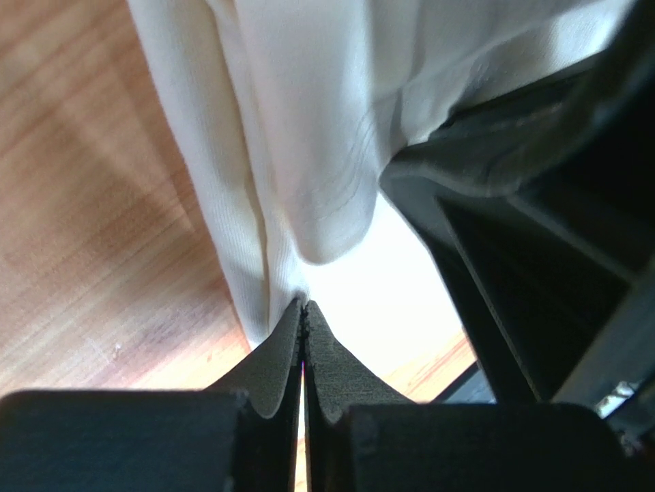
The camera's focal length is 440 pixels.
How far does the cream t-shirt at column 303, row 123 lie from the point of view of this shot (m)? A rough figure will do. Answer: Roughly 0.11 m from the viewpoint.
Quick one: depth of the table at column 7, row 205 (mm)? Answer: The camera is 78 mm from the table at column 7, row 205.
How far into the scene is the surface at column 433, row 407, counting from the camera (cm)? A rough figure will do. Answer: I'd say 3 cm.
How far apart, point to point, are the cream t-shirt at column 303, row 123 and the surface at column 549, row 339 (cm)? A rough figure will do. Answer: roughly 7 cm
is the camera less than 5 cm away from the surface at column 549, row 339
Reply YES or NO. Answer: NO
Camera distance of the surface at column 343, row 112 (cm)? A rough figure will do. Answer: Roughly 11 cm from the viewpoint.
